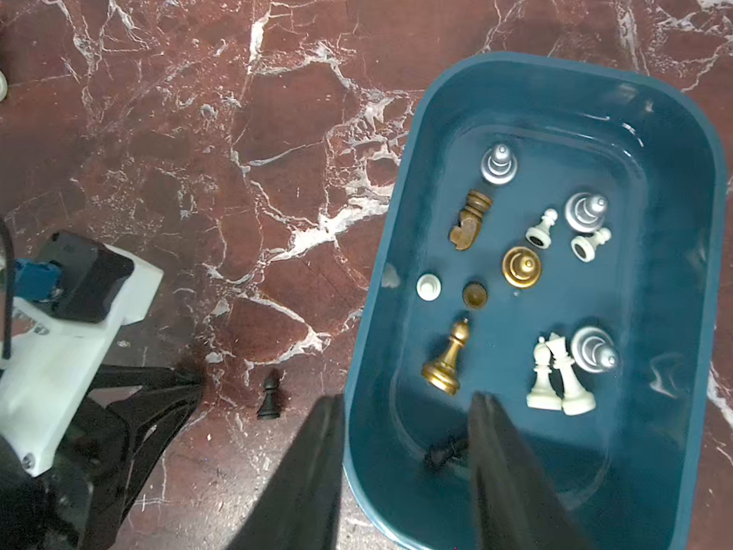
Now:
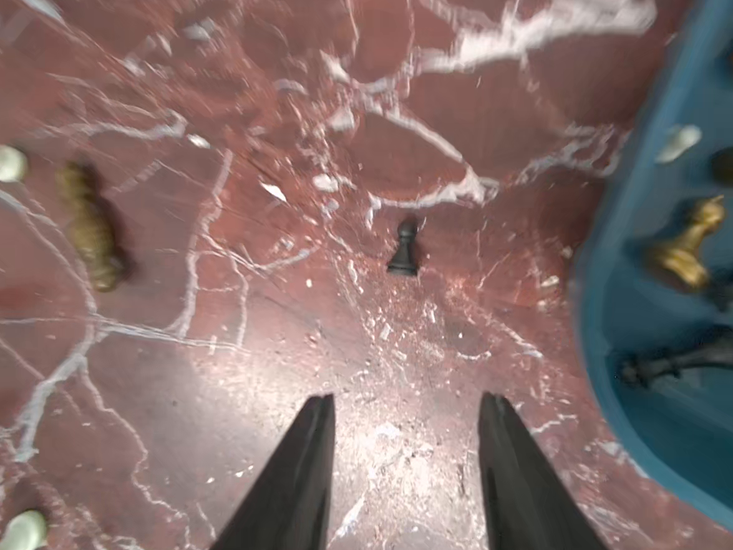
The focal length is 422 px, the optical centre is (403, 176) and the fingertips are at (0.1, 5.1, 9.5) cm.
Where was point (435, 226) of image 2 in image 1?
[291, 375]
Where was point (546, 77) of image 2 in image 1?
[351, 252]
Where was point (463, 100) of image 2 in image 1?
[299, 278]
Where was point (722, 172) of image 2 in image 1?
[465, 300]
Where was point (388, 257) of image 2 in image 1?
[259, 406]
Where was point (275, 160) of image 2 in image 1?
[178, 347]
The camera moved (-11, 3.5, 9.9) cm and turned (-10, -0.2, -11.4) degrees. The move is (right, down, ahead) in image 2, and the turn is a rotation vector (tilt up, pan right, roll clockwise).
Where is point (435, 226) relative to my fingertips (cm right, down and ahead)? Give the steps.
Match in image 1: (291, 375)
Lens distortion: small
Without the rotation = (291, 375) rotated by (10, 0.2, 11.4) degrees = (271, 268)
Disparity in x = 271 − 435 = -164 px
Pixels from centre = 271 − 403 = -132 px
Depth = (focal length × move right − pixels from centre × move ahead) / disparity = (422 × (-11) − (-132) × 9.9) / (-164) = (-4642 − (-1306.8)) / (-164) = -3335.2 / (-164) = 20.3 cm
Right of the camera ≈ 1.5 cm
Down from the camera ≈ 2.2 cm
Offset = (right, down, depth) − fingertips = (1.5, 2.2, 20.3) − (0.1, 5.1, 9.5) = (1.4, -2.9, 10.8) cm
Is that point where the fingertips would close? no
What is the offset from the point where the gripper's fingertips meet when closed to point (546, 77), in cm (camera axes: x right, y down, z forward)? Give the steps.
Match in image 1: (351, 252)
Lens distortion: small
Without the rotation = (351, 252) rotated by (10, 0.2, 11.4) degrees = (347, 167)
Disparity in x = 347 − 546 = -199 px
Pixels from centre = 347 − 403 = -56 px
Depth = (focal length × move right − pixels from centre × move ahead) / disparity = (422 × (-11) − (-56) × 9.9) / (-199) = (-4642 − (-554.4)) / (-199) = -4087.6 / (-199) = 20.5 cm
Right of the camera ≈ 7.0 cm
Down from the camera ≈ -4.5 cm
Offset = (right, down, depth) − fingertips = (7.0, -4.5, 20.5) − (0.1, 5.1, 9.5) = (6.9, -9.6, 11.0) cm
Is that point where the fingertips would close? no
